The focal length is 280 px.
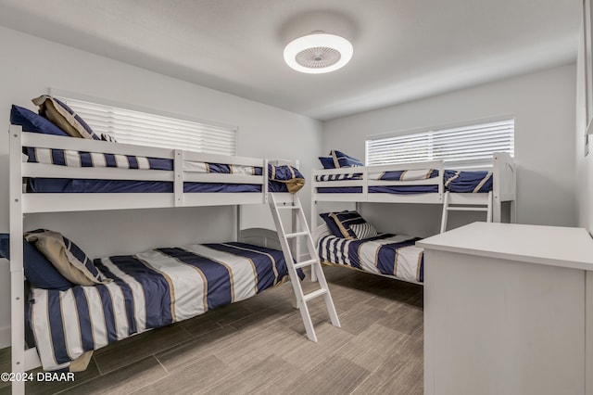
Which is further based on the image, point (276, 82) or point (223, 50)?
point (276, 82)

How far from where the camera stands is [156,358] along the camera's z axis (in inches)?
74.6

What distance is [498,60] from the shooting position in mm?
2637

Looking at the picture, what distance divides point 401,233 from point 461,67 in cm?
206

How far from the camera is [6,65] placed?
2131mm

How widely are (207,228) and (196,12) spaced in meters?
2.16

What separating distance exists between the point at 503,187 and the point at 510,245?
5.91 feet

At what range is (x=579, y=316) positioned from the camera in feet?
2.71

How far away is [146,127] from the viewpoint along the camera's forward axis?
287 cm

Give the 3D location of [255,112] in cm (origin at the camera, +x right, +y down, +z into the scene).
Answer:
(-55, -113, 379)

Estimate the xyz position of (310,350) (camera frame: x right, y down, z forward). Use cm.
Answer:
(10, 105, 197)

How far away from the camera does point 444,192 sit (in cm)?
268

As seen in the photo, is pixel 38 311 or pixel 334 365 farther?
pixel 334 365

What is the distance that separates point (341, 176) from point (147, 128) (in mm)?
2135

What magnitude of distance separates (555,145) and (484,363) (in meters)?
2.87

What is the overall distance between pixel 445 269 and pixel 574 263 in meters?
0.35

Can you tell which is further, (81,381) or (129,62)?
(129,62)

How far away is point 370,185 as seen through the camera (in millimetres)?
3105

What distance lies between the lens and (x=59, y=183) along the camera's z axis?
4.91 feet

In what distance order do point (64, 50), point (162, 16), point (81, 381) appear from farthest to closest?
point (64, 50)
point (162, 16)
point (81, 381)

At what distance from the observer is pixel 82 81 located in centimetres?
245

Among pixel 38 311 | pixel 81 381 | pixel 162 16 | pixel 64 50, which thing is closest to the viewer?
pixel 38 311

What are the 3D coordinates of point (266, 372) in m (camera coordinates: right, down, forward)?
(-0.18, 1.06, 1.73)
